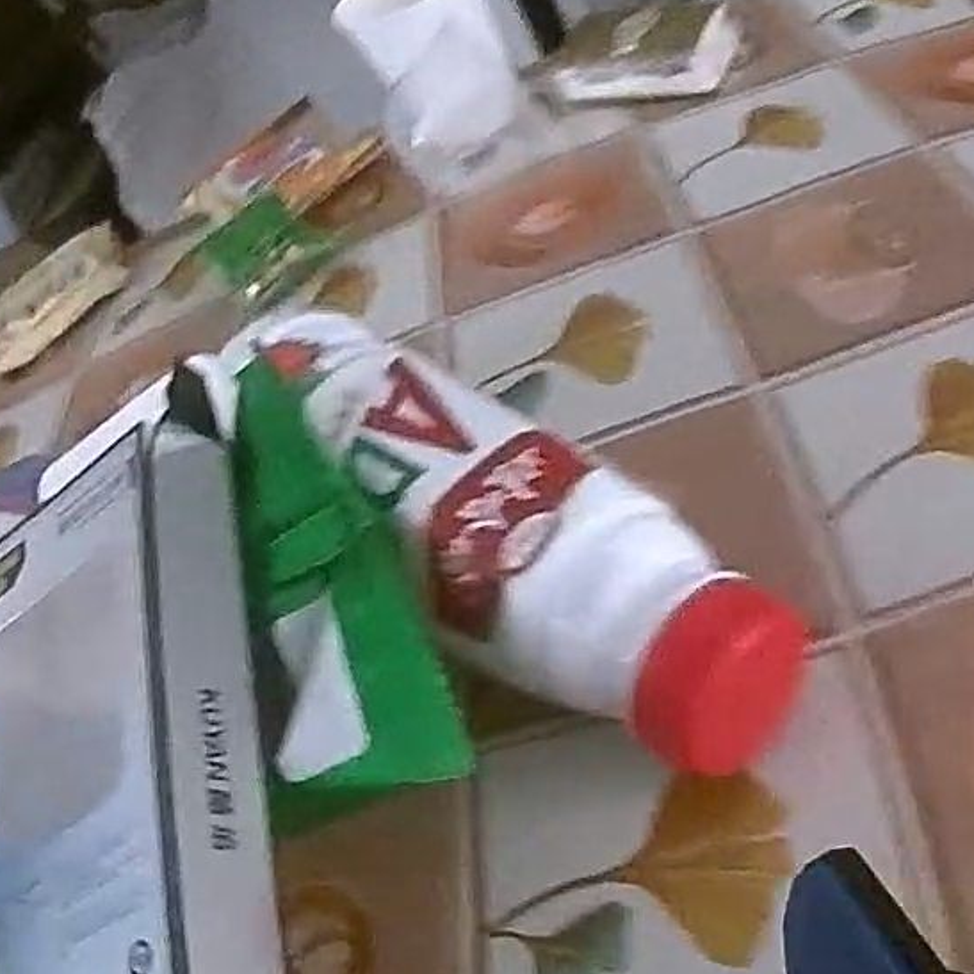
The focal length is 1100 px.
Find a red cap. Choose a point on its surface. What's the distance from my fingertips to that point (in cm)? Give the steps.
Where the fingertips would meet: pixel (348, 872), depth ≈ 12.9 cm
Red cap: pixel (718, 677), depth ≈ 20.5 cm
Ahead = object depth − fingertip depth = 20.5 − 12.9 = 7.6 cm
Right of the fingertips ≈ 7.3 cm
Down from the fingertips ≈ -1.5 cm
Distance = √(ahead² + right² + down²) = √(7.6² + 7.3² + (-1.5)²) = 10.6 cm
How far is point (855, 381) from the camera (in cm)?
28.9
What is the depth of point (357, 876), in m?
0.26
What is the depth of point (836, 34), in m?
0.43
